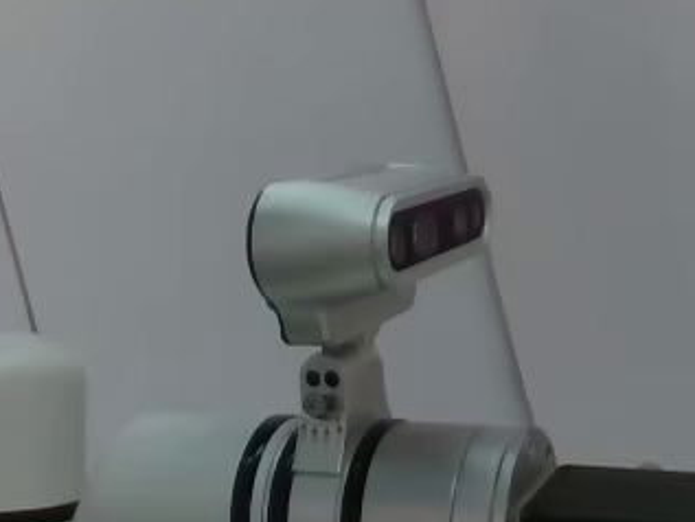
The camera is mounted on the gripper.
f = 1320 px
<question>Now determine: the spot at pixel (395, 16) or the spot at pixel (614, 308), which is farther from the camera?</question>
<answer>spot at pixel (395, 16)</answer>
<question>For the log: distance between the spot at pixel (62, 42) and the spot at pixel (614, 308)? (Unit: cm) Roughly is fine. Digits only.</question>
<answer>41</answer>
<question>What's the length of the vector from the spot at pixel (42, 321) to the spot at pixel (514, 23)? (Unit: cm) Roughly is fine. Digits only.</question>
<answer>38</answer>
<question>Tell me how far into the scene the spot at pixel (424, 71) sits, measured from the camera. (Unit: cm) Roughly is fine. Digits only.</question>
<answer>102</answer>
<question>Does the spot at pixel (540, 29) sit beyond the 200 centimeters mark from the camera?</question>
<answer>No.</answer>
<question>How far away from the viewer does the spot at pixel (62, 42) sit? (Unit: cm) Roughly is fine. Digits only.</question>
<answer>92</answer>
<question>What distance separates the spot at pixel (42, 321) from the camera? (Unit: cm) Roughly is fine. Digits only.</question>
<answer>90</answer>
<question>does the spot at pixel (514, 23) exceed 110 centimeters in distance from the camera</question>
<answer>No.</answer>
